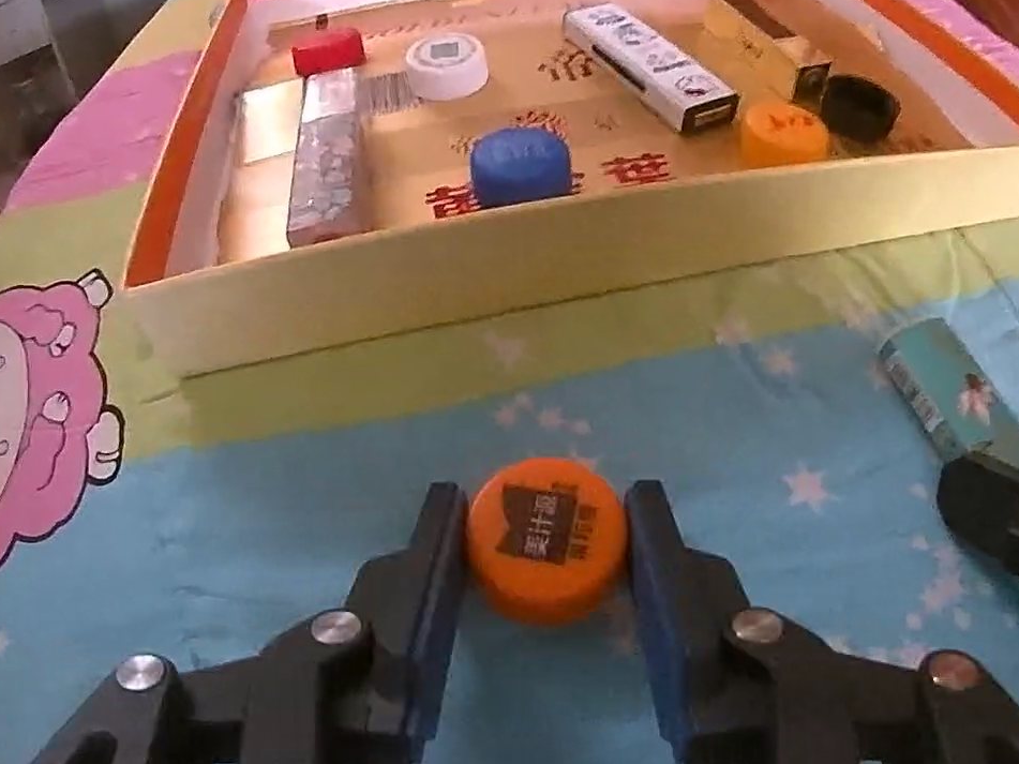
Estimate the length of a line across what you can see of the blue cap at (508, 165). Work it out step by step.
True span ≈ 2.9 cm
Endpoints: (470, 172), (570, 155)
Span in pixels = √((570 − 470)² + (172 − 155)²) = 101 px
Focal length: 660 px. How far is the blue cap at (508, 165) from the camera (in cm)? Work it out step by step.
Depth = focal length × true span / span in pixels = 660 × 2.9 / 101 = 19.0 cm
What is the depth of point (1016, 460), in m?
0.12
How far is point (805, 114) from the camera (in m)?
0.20
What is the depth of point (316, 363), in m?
0.15
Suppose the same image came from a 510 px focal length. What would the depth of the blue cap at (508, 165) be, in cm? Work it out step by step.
Depth = focal length × true span / span in pixels = 510 × 2.9 / 101 = 14.6 cm
